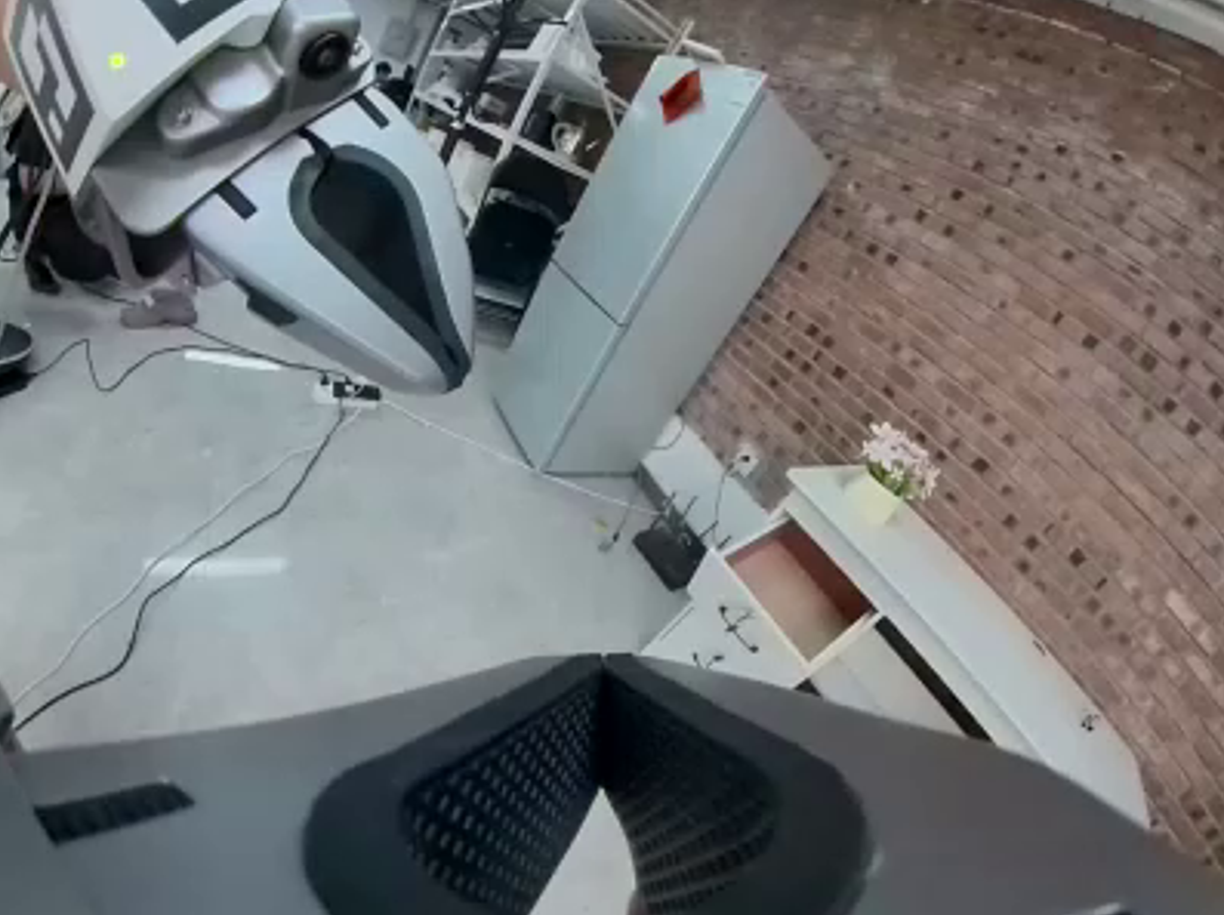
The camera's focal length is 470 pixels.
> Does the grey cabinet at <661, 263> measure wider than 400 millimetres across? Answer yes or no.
yes
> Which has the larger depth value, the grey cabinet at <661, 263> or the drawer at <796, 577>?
the grey cabinet
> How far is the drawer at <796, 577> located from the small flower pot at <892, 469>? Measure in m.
0.35 metres
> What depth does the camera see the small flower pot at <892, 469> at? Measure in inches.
37 inches
